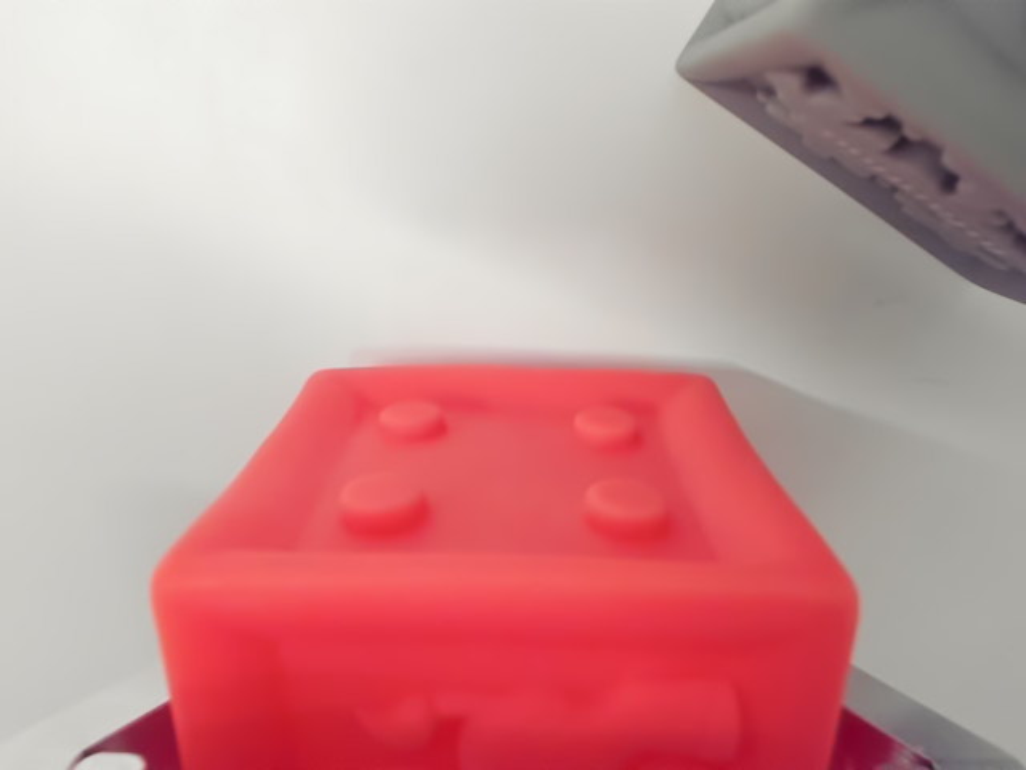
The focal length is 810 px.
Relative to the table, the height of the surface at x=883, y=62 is 2 inches.
